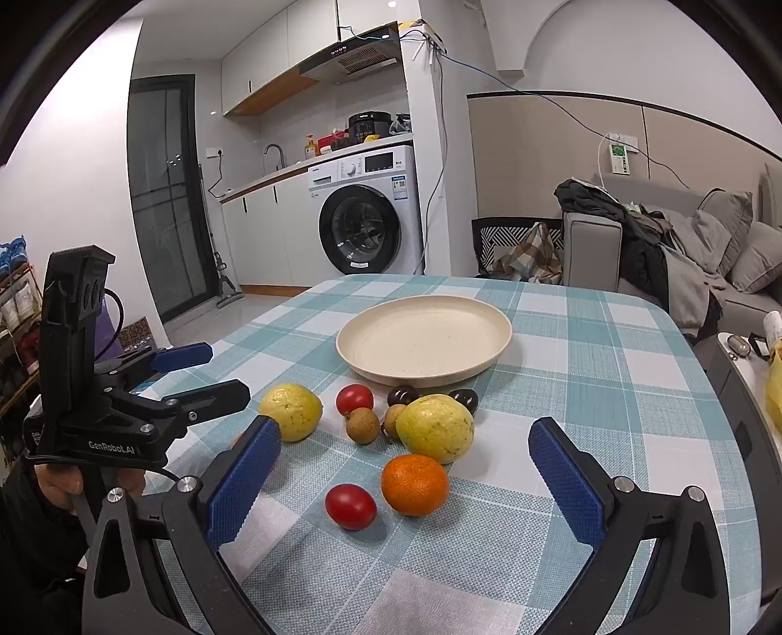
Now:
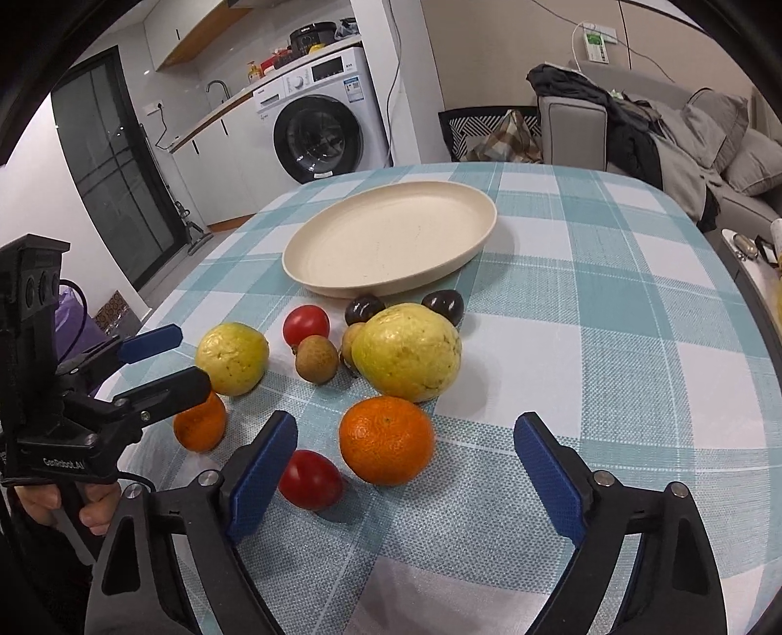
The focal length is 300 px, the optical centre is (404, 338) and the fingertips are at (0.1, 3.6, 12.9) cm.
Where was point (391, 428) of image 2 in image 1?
[423, 472]
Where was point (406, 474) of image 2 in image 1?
[428, 507]
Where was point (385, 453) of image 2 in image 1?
[417, 488]
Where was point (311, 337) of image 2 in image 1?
[362, 408]
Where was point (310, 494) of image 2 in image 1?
[351, 516]
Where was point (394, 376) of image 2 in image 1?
[428, 441]
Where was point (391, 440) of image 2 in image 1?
[422, 480]
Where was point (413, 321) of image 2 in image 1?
[445, 406]
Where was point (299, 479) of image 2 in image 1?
[348, 502]
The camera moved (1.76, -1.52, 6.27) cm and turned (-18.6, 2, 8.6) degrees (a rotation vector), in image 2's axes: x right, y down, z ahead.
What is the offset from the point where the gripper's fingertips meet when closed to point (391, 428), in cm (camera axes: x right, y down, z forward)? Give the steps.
Same point in image 1: (423, 472)
Lens distortion: too large to triangulate
Depth by eye ≈ 11.6 cm
Right of the camera = (x − centre x) × depth / focal length = (391 − 404) × 11.6 / 300 = -0.5 cm
Down from the camera = (y − centre y) × depth / focal length = (428 − 338) × 11.6 / 300 = 3.5 cm
Offset = (right, down, depth) − fingertips = (-0.5, 3.5, 11.6) − (0.1, 3.6, 12.9) = (-0.6, -0.1, -1.3) cm
Between the fingers? yes
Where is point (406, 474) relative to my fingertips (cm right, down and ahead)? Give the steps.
Same point in image 1: (428, 507)
Lens distortion: too large to triangulate
Depth by eye ≈ 11.4 cm
Right of the camera ≈ 0.1 cm
Down from the camera ≈ 5.6 cm
Offset = (right, down, depth) − fingertips = (0.1, 5.6, 11.4) − (0.1, 3.6, 12.9) = (0.0, 2.0, -1.5) cm
Between the fingers? maybe
